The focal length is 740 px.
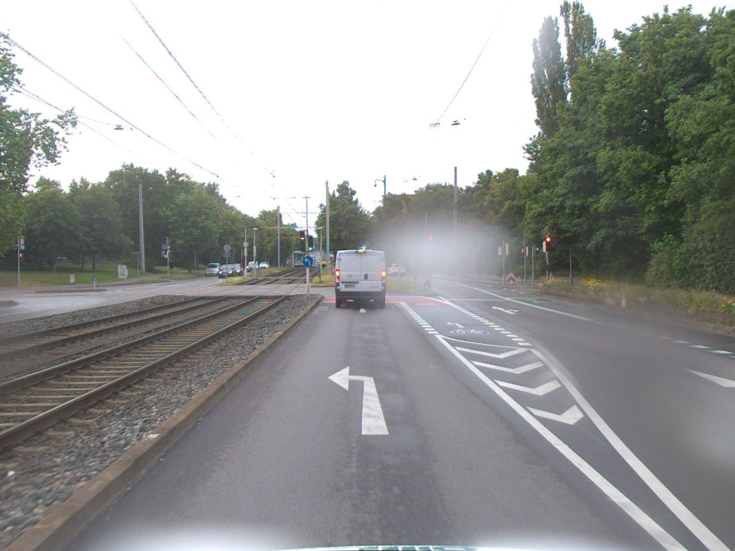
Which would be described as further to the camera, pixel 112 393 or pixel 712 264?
pixel 712 264

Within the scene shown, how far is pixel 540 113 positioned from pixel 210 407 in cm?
6327

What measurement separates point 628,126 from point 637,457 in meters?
35.6

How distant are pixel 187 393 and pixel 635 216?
32.0m

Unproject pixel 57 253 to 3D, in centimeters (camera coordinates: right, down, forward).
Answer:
(-3267, -219, 7878)

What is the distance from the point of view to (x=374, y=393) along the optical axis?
30.8ft

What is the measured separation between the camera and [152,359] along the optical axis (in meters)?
14.8

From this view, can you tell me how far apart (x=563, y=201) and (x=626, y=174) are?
4.69m

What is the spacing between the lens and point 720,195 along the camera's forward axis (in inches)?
1048

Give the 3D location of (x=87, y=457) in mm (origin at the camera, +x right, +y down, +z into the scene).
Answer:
(-2189, 1358, 5851)

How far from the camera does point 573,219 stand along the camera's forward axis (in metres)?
37.3

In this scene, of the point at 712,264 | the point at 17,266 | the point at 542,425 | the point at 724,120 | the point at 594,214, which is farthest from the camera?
the point at 17,266

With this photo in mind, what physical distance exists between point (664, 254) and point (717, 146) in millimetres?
8197

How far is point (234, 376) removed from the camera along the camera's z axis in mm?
9856

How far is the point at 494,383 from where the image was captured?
10235 millimetres

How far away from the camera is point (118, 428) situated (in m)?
7.16

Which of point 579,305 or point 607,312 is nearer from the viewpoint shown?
point 607,312

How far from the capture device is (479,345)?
1529 centimetres

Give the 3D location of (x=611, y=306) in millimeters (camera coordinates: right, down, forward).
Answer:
(9369, 1113, 28389)

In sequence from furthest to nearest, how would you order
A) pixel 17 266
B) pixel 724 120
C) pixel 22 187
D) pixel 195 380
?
1. pixel 17 266
2. pixel 22 187
3. pixel 724 120
4. pixel 195 380

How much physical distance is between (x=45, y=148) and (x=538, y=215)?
1080 inches

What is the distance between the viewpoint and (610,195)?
34.4m

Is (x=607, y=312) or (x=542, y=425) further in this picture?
(x=607, y=312)
